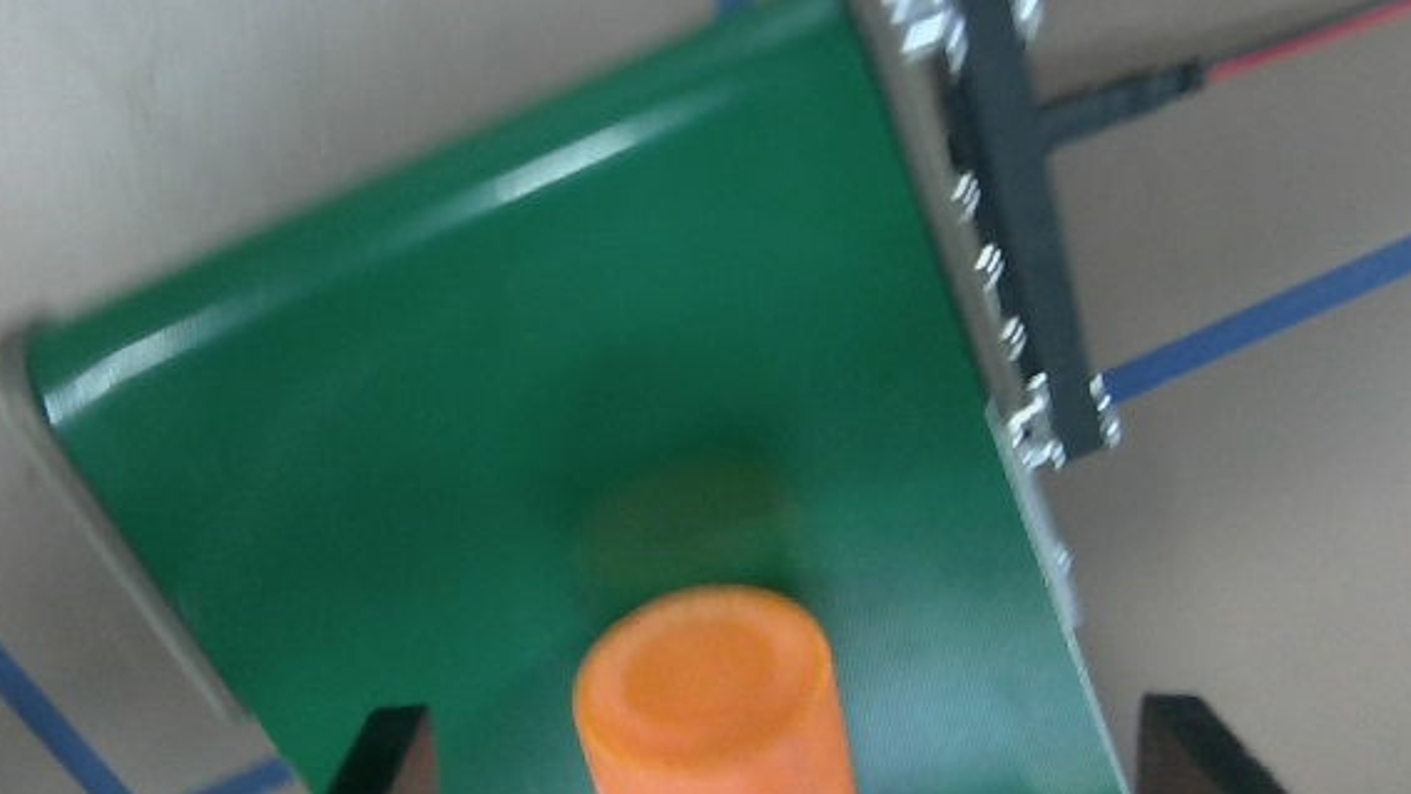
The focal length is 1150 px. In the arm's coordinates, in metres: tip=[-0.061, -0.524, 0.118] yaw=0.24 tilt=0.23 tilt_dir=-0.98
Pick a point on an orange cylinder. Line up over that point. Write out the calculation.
Orange cylinder: pixel (710, 725)
Spot straight below the gripper: (731, 533)
Error right in the picture ≈ -0.007 m
Error up in the picture ≈ -0.020 m
Picture right, in the arm's axes = (cos(yaw), sin(yaw)) = (cos(0.24), sin(0.24)) = (0.971, 0.238)
Picture up, in the arm's axes = (-sin(yaw), cos(yaw)) = (-0.238, 0.971)
Move = error right · picture right + error up · picture up = -0.007 · (0.971, 0.238) + (-0.020) · (-0.238, 0.971) = (-0.002, -0.021) m
Goal = tip + move = (-0.061, -0.524) + (-0.002, -0.021) = (-0.063, -0.545) m
Length of the move = √((-0.002)² + (-0.021)²) = 0.021 m
Lined up before moving (within 0.02 m)? 0.021 ≥ 0.02, so no
